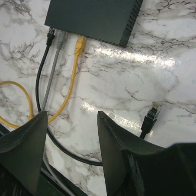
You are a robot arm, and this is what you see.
Query: Which side would I find the switch at 95,12 on relative to my fingers, left or right? Answer in JSON.
Result: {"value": "right"}
Query: Relative to the gripper, is the loose black plug at 151,115 on the left? Answer in JSON.
Result: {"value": false}
Query: What is the separation between the fingertips and the yellow plug at 79,45? Use inches. Answer in JSON.
Result: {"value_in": 6.3}
Query: Teleop check — nudging the hand 2.3 in forward, would it still be short of the loose black plug at 151,115? Answer in JSON.
Result: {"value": false}
Query: From the camera, how far is the grey plug at 61,37? Use inches. Answer in JSON.
Result: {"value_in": 11.9}
Query: Tell me the sideways distance I'd have to cover to line up with the grey plug at 61,37. Use inches. Answer in JSON. Positive means right.
Result: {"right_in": -0.9}
Query: Tool tip moves 4 in along its heading. Still short of the switch at 95,12 afterwards? Answer in JSON.
Result: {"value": true}
